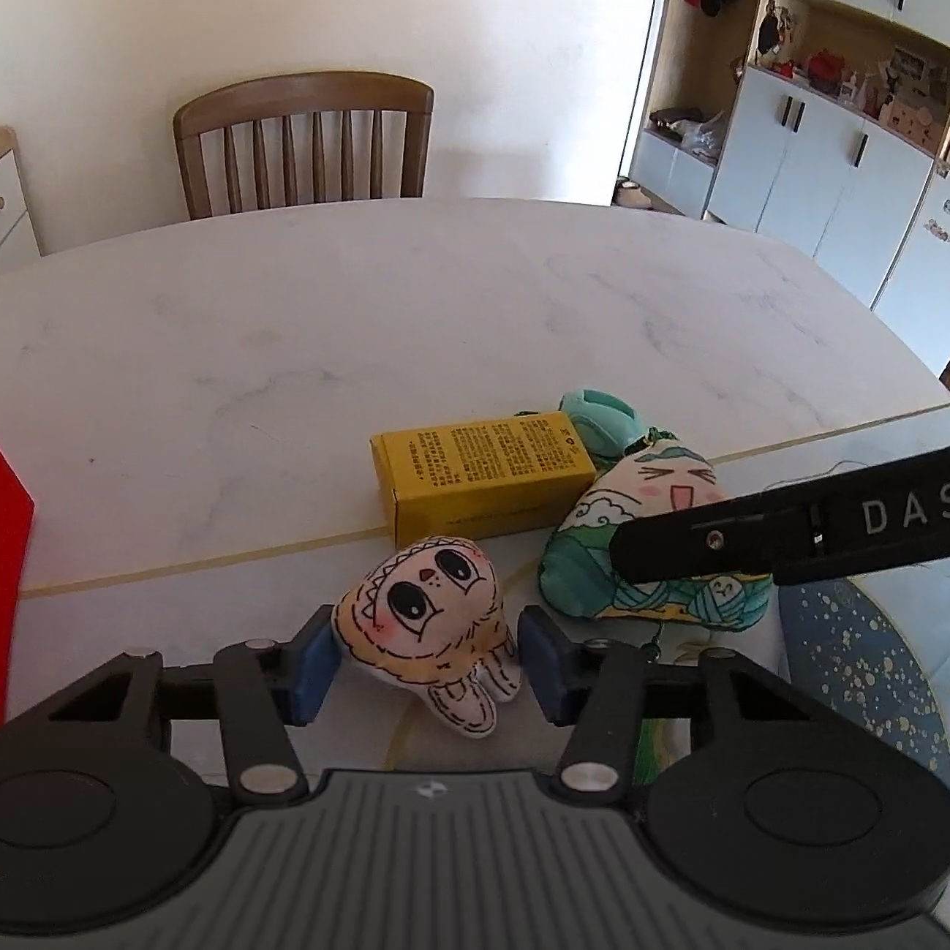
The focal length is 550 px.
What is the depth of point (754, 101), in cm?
158.1
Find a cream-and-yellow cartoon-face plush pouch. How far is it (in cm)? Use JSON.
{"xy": [429, 629], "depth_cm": 13.5}
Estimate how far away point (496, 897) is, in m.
0.042
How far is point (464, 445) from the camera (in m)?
0.185
